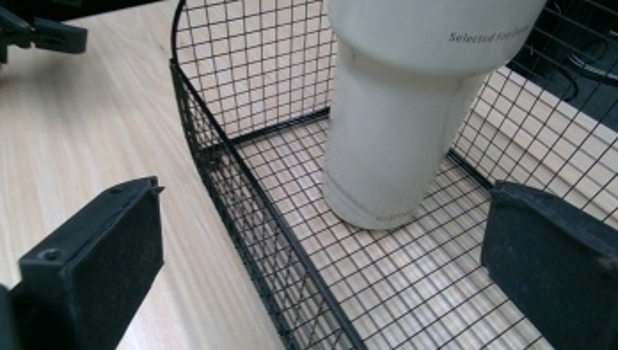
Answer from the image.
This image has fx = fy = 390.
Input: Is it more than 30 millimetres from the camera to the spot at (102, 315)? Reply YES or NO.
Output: YES
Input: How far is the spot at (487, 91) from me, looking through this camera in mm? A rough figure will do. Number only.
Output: 427
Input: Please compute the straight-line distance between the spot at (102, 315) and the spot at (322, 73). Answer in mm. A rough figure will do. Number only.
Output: 394
